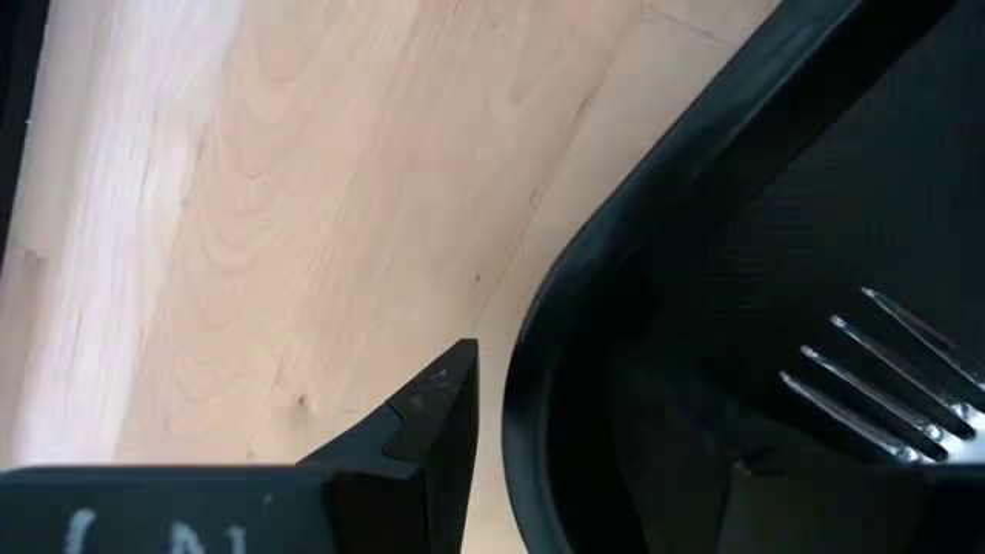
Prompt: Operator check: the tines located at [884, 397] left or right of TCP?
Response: right

